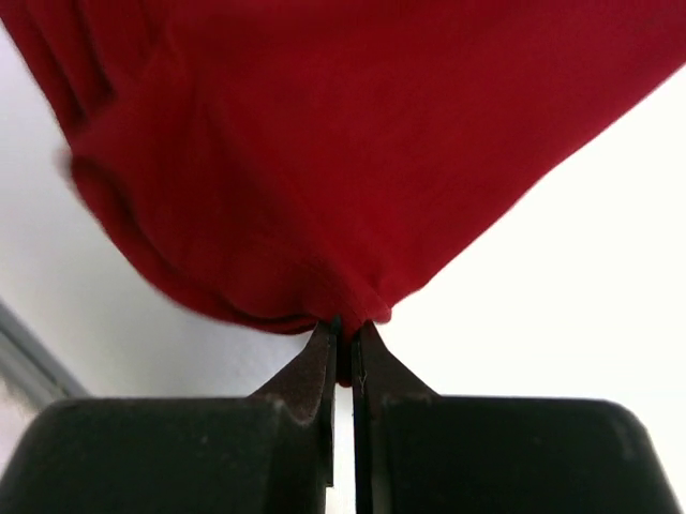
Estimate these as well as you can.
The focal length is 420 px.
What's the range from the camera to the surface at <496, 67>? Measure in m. Around 0.159 meters
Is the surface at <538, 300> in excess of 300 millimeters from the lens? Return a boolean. False
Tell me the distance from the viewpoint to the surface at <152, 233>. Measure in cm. Around 15.7 centimeters
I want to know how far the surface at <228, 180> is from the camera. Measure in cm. Around 15.2 centimeters
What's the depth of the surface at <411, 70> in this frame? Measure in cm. Around 15.7 centimeters
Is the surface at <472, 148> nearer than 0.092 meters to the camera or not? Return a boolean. False
